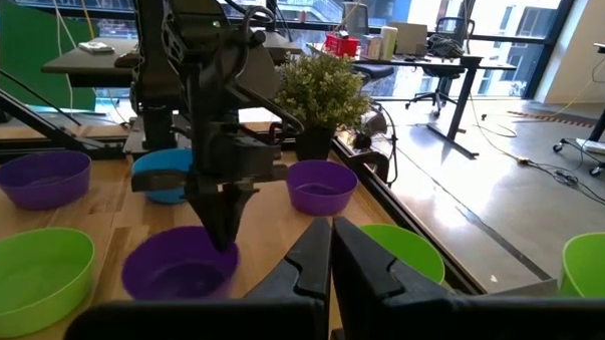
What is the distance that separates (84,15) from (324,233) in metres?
3.336

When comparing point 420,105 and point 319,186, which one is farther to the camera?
point 420,105

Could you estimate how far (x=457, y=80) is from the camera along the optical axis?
3774 millimetres

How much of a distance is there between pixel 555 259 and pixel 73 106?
356.0cm

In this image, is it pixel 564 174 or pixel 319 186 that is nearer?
pixel 319 186

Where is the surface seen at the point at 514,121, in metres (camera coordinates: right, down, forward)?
(2.532, -0.576, 3.861)

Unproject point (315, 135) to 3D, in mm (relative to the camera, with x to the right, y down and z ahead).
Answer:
(25, -66, 628)

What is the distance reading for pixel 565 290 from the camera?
171 millimetres

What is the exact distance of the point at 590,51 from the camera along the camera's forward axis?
4.110m

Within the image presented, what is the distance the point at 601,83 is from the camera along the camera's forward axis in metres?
4.297

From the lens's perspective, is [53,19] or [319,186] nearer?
[319,186]

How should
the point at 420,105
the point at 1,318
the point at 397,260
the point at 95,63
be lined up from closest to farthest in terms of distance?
1. the point at 397,260
2. the point at 1,318
3. the point at 95,63
4. the point at 420,105

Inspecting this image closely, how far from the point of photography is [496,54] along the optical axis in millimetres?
4059

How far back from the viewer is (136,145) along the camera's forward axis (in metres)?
0.625

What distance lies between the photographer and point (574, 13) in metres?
3.977

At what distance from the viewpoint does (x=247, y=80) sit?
308 millimetres

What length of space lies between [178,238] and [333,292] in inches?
7.57

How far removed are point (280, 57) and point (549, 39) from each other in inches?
184.49

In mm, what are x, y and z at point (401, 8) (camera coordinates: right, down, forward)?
(1068, -1735, 3491)

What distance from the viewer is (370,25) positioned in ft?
11.487

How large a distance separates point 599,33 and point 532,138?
77.15 inches

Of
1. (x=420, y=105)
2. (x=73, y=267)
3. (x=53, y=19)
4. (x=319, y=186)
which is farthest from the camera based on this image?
(x=420, y=105)

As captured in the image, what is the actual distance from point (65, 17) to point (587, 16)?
5.517 meters
